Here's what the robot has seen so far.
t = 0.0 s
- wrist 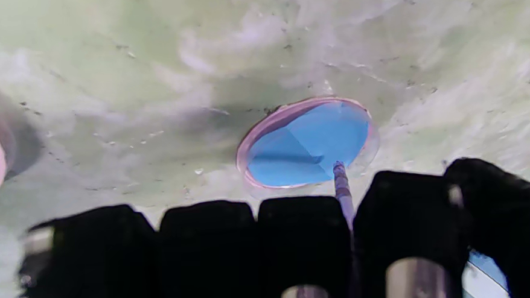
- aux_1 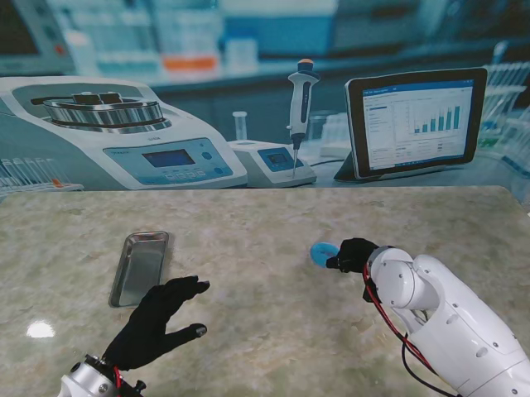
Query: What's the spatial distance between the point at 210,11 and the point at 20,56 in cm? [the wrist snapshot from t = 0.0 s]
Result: ~6.6 centimeters
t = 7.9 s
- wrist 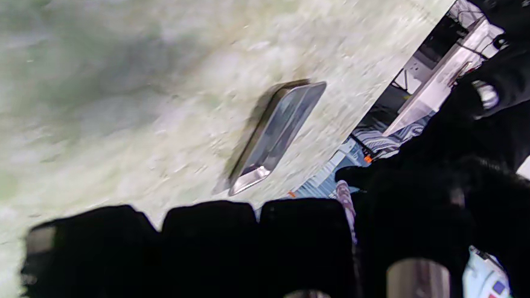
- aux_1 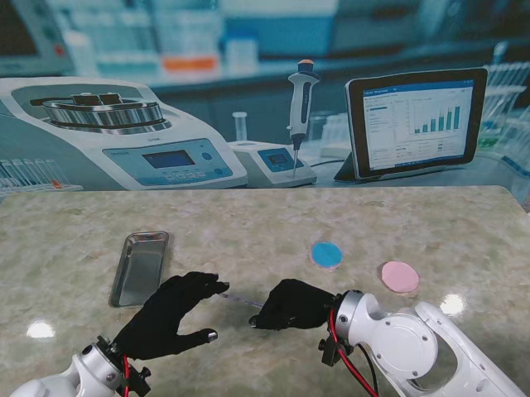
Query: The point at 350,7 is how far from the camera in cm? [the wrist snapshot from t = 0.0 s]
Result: ~13.5 centimeters
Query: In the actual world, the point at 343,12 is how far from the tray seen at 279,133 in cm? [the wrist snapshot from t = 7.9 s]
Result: ~18.9 centimeters
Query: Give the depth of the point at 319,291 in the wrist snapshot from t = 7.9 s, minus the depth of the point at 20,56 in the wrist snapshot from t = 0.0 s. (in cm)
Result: -4.7 centimeters
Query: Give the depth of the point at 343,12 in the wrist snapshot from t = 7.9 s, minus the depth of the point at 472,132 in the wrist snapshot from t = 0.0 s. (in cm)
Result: 16.1 centimeters
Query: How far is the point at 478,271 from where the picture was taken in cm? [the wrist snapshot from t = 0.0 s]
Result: ~44.4 centimeters
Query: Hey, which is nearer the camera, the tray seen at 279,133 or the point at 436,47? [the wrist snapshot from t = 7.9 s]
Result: the tray seen at 279,133
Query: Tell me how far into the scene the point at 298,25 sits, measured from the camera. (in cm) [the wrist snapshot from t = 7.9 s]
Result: ~35.9 centimeters
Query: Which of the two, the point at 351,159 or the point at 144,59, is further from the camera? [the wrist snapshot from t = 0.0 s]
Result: the point at 351,159
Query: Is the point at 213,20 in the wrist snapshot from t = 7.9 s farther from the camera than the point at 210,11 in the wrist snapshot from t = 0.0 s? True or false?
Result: true
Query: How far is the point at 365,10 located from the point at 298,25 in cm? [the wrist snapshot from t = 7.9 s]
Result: ~15.2 centimeters
